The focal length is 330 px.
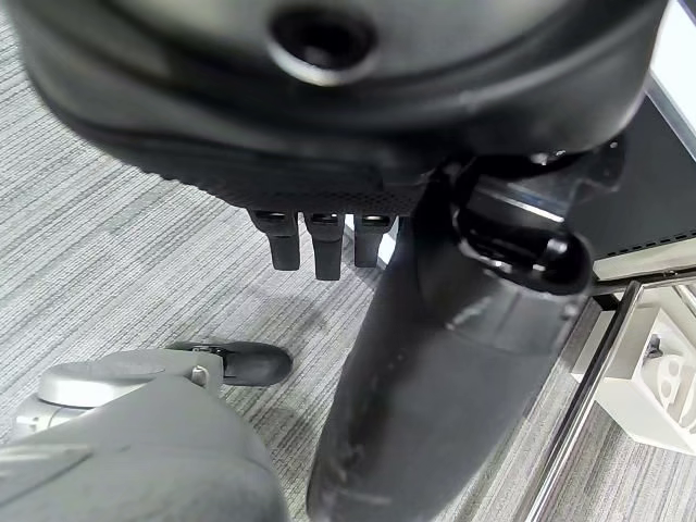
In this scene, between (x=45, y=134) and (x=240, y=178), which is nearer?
(x=240, y=178)

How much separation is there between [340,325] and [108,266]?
1.219 feet

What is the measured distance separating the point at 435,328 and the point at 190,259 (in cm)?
55.4

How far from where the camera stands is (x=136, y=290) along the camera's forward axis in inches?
19.79

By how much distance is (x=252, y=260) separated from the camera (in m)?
0.56

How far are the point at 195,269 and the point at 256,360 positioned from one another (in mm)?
178

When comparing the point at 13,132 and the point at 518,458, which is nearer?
the point at 13,132

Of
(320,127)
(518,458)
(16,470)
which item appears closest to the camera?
(320,127)

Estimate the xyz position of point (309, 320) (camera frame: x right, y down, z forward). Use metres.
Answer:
(-0.095, 0.081, 0.578)

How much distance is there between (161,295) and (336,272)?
1.441ft

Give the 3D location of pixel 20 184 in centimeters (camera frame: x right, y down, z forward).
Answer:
(-50.3, -13.1, 47.7)

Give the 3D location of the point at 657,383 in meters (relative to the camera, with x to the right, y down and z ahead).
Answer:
(0.582, 0.217, 0.651)

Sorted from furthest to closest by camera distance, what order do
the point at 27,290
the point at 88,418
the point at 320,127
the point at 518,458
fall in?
the point at 518,458 → the point at 27,290 → the point at 88,418 → the point at 320,127

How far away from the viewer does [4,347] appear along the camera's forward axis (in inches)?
17.47

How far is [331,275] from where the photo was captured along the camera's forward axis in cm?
19.4

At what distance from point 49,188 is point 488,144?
0.66m

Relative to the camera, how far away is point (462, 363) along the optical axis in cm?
6.0

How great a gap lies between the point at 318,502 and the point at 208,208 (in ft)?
1.78

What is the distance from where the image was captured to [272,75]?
0.05 m

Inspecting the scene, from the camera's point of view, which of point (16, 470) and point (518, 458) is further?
point (518, 458)

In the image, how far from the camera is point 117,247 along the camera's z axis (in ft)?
1.65

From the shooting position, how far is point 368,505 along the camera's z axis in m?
0.09

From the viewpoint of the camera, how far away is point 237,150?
56 millimetres
